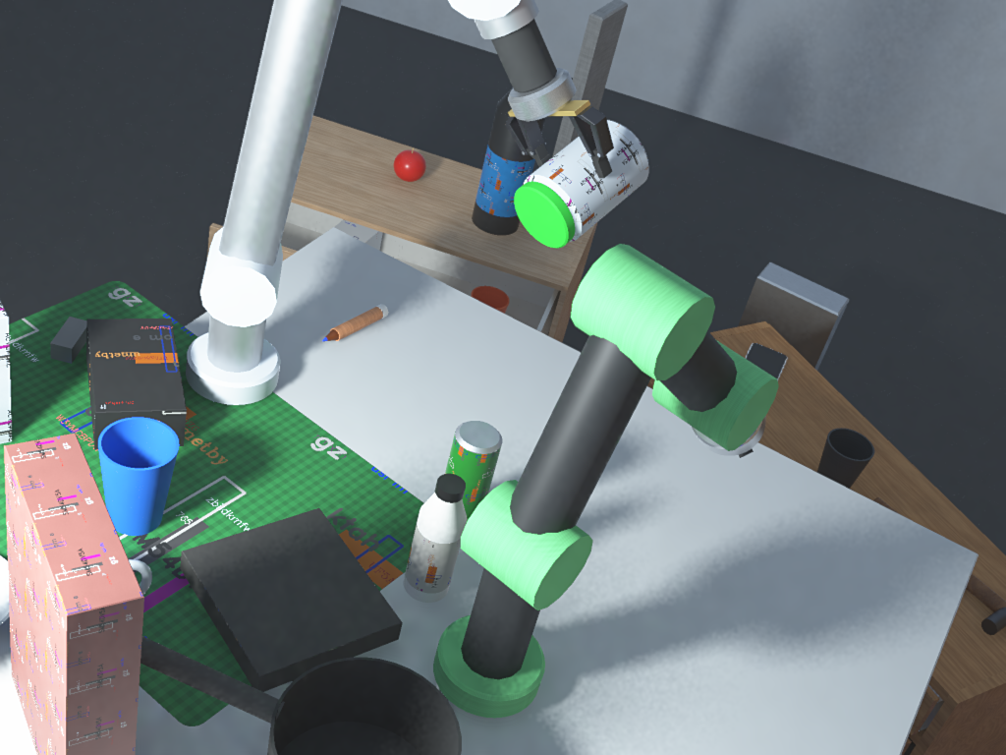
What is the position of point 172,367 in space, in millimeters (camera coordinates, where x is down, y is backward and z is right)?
(-12, -1567, -385)

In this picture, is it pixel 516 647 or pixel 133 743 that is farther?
pixel 516 647

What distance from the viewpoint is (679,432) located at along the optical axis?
1.762 meters

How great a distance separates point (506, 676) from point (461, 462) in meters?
0.245

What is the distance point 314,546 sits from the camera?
1.437 meters

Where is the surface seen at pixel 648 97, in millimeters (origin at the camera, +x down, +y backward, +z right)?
(-942, -4535, 492)

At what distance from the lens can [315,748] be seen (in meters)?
1.271

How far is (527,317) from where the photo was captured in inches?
100.31

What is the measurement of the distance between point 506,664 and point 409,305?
2.184 ft

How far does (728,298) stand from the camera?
3.695m

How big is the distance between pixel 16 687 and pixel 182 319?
6.405 feet

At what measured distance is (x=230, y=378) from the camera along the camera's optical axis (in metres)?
1.606

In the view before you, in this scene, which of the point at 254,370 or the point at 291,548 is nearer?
the point at 291,548

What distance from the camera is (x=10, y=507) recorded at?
1.111 meters

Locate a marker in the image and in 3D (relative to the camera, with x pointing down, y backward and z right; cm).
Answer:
[357, 322], at (-7.2, -177.3, -19.2)

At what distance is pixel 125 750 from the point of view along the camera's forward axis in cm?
110.9

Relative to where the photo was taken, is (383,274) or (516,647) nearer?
(516,647)

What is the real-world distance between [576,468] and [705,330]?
16.7 cm
